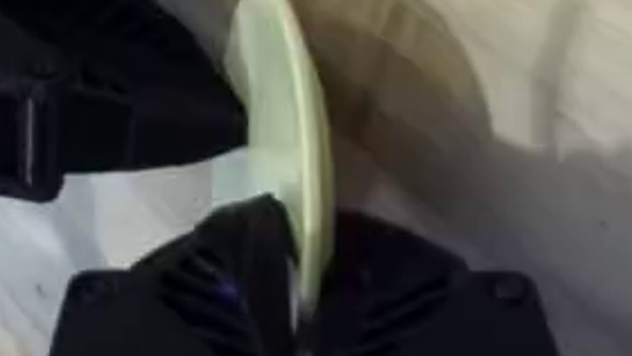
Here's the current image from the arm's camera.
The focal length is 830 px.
Prompt: How far from the camera would you say pixel x=238, y=147 is? Tell me briefly.
Response: Depth: 9.5 in.

Prompt: If you stretched a string from pixel x=463, y=79 straight to pixel x=371, y=32, how long would it be? Tell me briefly.
Response: Roughly 1.2 in in a straight line.

Prompt: I'd like the distance from the camera to pixel x=463, y=79. Tell me briefly.
Response: 8.2 in or so.

Prompt: hey which is further back, pixel x=371, y=32 or pixel x=626, y=113
Tell me briefly.
Response: Pixel x=371, y=32 is the farther one.

